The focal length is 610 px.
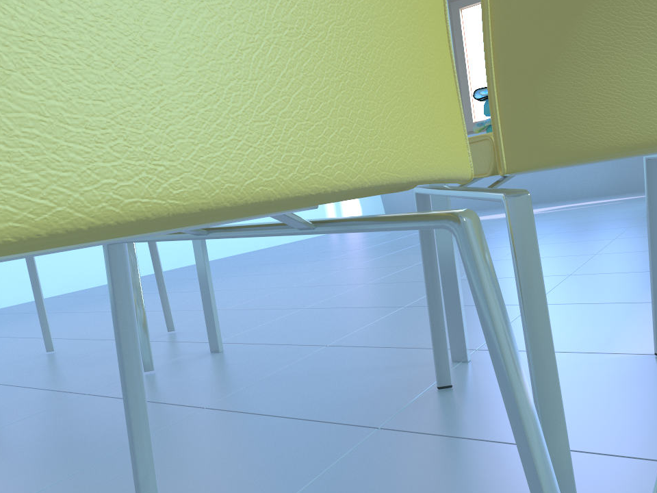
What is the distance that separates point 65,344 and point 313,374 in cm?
105

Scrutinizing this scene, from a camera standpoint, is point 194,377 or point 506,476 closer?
point 506,476

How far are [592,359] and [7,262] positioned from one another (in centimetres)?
312

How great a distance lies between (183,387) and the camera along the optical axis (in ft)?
3.95

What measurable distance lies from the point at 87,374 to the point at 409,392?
84cm

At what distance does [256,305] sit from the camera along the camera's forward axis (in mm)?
2081

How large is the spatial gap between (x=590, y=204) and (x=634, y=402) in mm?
3969

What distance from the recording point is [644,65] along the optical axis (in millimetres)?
534

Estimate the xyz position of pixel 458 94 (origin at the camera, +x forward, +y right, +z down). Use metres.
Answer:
(0.37, 0.08, -0.09)

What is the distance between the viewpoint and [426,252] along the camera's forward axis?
94 centimetres

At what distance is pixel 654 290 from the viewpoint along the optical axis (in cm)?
97

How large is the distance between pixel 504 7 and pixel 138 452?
56 centimetres

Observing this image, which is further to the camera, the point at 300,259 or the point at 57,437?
the point at 300,259

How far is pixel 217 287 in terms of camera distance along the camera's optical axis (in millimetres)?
2737

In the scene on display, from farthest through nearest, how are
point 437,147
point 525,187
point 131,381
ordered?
point 525,187 > point 131,381 > point 437,147

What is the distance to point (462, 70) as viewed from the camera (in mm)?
5698

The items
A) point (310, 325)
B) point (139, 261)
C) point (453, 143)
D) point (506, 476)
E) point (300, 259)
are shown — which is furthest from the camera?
point (139, 261)

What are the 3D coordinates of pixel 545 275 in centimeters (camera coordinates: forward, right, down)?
(186, 66, 9)

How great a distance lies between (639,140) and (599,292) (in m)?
1.09

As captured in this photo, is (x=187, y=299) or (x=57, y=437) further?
(x=187, y=299)

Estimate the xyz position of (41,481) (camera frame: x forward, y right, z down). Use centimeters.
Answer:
(84, -40, 33)

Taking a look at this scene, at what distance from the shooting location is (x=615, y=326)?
120 cm

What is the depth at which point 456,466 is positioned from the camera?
712 millimetres
